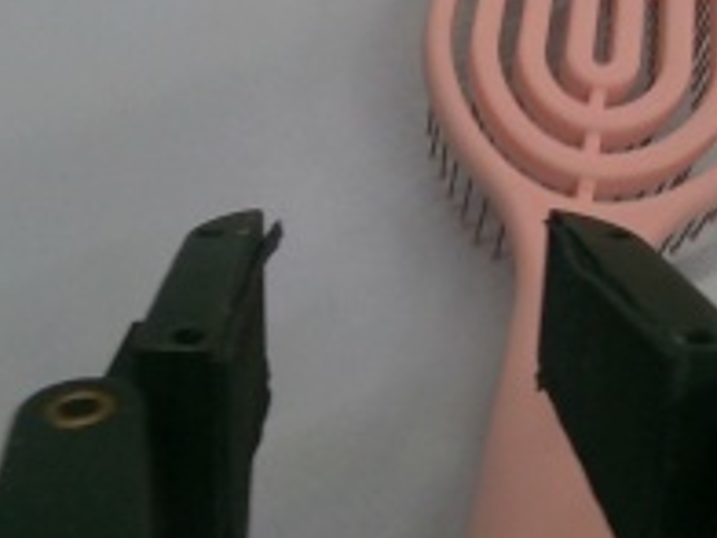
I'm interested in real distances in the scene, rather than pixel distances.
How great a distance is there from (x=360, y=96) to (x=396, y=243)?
0.041 m

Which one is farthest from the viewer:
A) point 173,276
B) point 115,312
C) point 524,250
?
point 115,312

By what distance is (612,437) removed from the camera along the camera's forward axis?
0.274 ft

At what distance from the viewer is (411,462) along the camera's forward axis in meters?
0.151

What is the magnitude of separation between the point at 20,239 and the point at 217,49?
68 mm

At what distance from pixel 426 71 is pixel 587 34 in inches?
1.35

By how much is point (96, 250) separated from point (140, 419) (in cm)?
10.5

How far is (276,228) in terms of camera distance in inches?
6.55

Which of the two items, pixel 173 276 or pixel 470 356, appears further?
pixel 470 356

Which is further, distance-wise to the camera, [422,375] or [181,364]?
[422,375]

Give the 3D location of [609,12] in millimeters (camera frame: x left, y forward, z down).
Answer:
(-53, 167, -54)

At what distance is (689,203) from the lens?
0.149 meters

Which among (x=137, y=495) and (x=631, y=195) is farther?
(x=631, y=195)

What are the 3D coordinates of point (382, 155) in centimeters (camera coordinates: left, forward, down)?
(-0.5, 18.4, -2.6)

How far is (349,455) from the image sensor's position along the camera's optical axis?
5.95 inches

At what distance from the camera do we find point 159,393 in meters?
0.074

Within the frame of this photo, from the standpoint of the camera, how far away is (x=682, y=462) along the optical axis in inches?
2.94

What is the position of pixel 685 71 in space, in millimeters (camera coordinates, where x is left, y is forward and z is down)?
(-65, 158, -39)

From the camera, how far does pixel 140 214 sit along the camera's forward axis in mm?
172

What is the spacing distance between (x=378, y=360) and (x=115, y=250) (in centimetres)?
6.0

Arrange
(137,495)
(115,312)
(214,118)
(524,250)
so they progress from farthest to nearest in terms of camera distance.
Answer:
(214,118) > (115,312) > (524,250) > (137,495)

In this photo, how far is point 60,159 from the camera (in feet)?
0.582
